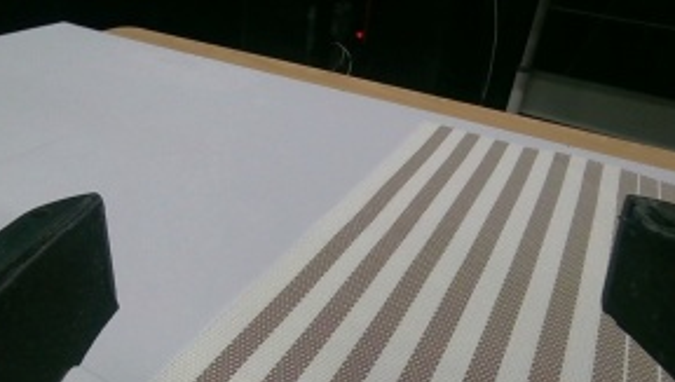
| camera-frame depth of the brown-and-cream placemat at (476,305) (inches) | 9.6 |
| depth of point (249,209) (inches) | 12.0 |
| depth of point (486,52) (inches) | 67.7 |
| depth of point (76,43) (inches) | 22.0 |
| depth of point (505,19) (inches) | 65.1 |
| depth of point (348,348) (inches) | 8.6 |
